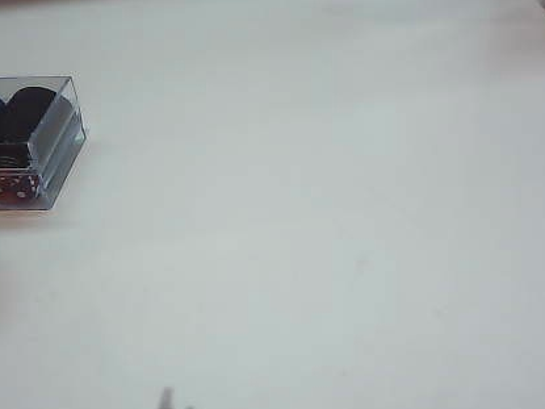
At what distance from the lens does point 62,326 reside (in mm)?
257

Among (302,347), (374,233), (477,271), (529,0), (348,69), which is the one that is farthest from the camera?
(529,0)

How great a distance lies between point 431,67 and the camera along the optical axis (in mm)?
429

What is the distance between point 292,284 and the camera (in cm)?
27.3

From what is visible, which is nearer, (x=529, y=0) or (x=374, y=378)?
(x=374, y=378)

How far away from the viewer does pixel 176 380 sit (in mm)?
235

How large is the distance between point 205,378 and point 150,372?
0.02 metres

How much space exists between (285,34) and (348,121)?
0.462 ft

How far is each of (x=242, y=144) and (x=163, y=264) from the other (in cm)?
10.8

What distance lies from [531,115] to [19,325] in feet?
1.02

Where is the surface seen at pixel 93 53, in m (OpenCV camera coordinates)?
(-0.144, -0.122, 0.474)

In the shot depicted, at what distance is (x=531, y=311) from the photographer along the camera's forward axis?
0.26 meters

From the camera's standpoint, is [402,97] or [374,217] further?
[402,97]

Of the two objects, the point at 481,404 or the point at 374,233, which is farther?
the point at 374,233

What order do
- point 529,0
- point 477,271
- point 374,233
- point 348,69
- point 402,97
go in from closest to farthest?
point 477,271
point 374,233
point 402,97
point 348,69
point 529,0

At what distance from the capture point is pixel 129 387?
9.19 inches

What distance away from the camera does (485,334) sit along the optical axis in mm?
249

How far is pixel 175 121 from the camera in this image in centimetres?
38.7

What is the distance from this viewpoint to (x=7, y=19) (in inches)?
21.24

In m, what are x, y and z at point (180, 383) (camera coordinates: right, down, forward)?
(-0.036, 0.070, 0.234)

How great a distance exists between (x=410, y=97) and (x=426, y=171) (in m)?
0.08

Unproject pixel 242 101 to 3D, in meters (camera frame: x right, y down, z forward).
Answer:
(-0.021, -0.070, 0.403)

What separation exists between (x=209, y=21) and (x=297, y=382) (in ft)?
1.19
